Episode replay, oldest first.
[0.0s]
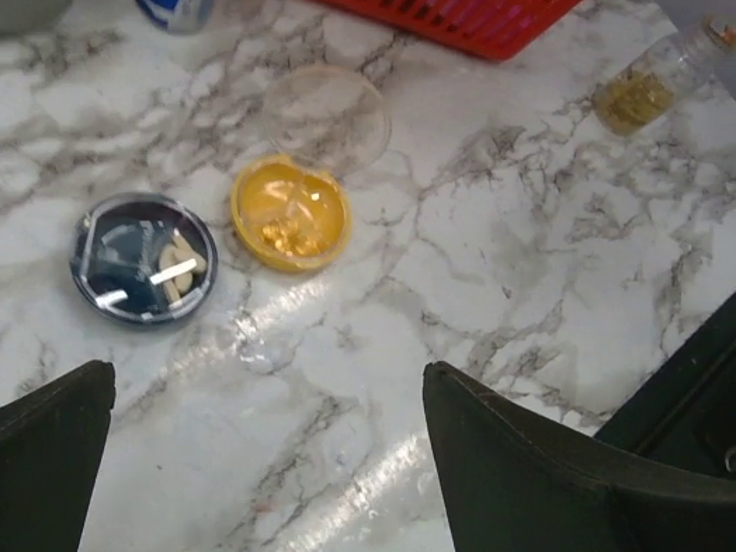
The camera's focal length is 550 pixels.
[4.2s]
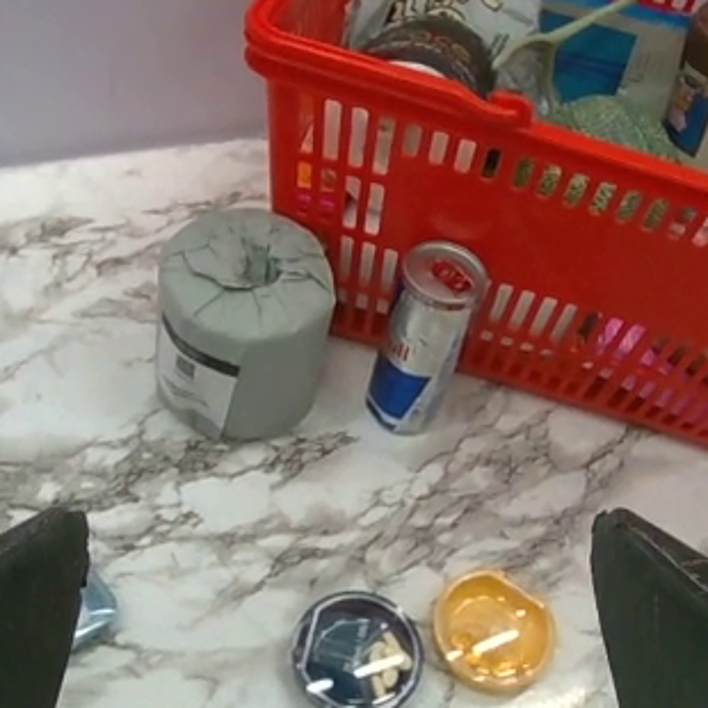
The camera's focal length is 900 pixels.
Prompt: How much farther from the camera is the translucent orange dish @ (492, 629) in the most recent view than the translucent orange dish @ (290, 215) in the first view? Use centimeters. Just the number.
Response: 20.7

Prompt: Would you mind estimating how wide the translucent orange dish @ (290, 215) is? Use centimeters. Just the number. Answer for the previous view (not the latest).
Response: 7.3

